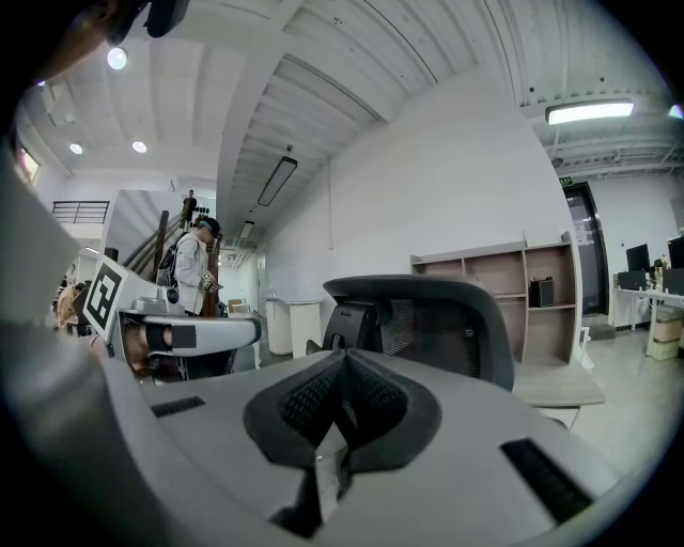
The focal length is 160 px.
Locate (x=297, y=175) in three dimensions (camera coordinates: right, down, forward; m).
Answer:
(-0.765, -1.491, 2.259)

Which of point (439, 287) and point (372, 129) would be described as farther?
point (372, 129)

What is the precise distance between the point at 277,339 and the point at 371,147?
245.6 centimetres

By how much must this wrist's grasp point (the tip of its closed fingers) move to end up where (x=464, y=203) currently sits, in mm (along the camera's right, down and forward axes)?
(749, -477, 735)

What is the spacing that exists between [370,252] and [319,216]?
1.042m

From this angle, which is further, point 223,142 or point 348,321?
point 223,142

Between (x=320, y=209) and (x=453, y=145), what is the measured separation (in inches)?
65.04

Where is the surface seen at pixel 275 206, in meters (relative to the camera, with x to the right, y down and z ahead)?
(-1.507, -1.356, 3.118)

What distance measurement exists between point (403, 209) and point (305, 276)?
1.630 meters

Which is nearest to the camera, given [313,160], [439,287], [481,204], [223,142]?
[439,287]

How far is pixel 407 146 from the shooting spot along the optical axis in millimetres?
1116

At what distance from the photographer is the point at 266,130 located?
1.381 m

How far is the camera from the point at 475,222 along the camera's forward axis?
2.625ft

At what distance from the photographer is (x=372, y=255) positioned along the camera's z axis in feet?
4.585

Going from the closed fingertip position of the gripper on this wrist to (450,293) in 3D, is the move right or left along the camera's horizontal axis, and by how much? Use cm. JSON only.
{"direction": "right", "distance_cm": 10.7}

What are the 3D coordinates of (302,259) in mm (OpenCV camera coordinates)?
(-650, -175, 2359)

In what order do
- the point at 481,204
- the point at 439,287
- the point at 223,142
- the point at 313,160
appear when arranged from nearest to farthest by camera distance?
1. the point at 439,287
2. the point at 481,204
3. the point at 223,142
4. the point at 313,160

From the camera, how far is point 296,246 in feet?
8.405

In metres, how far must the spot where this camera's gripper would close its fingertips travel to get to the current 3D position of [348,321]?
0.078

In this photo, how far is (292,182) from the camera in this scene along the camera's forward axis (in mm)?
2409

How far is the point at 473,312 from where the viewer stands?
141mm

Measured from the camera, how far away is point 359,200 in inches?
59.98

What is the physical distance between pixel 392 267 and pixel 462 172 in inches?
33.37

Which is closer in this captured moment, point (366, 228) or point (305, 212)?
point (366, 228)

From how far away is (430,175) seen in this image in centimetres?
99.9

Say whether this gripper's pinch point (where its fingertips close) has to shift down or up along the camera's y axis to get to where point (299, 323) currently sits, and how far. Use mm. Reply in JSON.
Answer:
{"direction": "down", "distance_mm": 462}

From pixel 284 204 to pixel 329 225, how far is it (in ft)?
5.940
